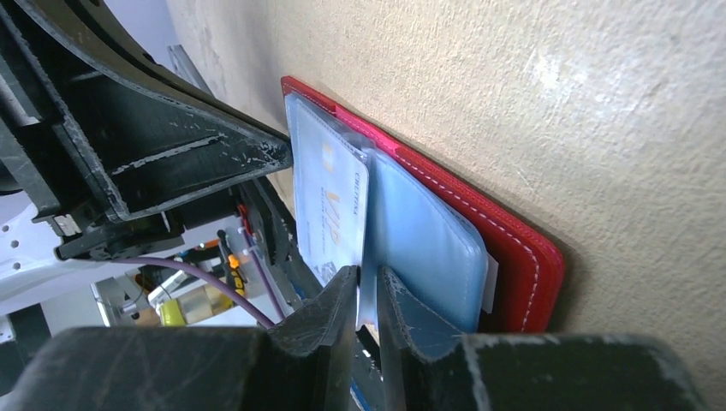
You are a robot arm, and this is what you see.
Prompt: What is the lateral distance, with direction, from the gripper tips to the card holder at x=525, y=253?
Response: Right 36 millimeters.

